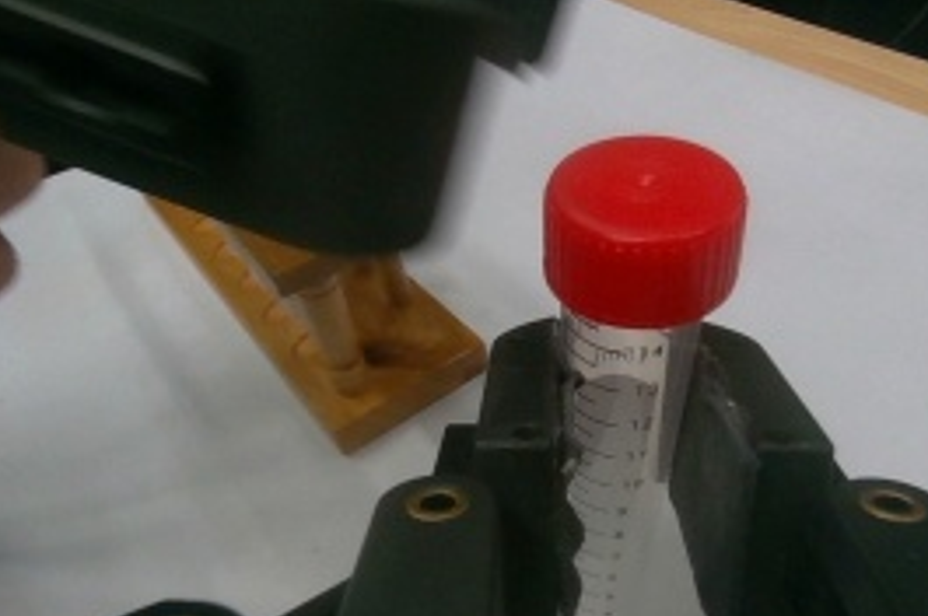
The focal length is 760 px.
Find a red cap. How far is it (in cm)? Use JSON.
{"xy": [646, 197], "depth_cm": 6.4}
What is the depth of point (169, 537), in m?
0.265
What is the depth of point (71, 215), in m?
0.432
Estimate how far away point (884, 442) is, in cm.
26.1
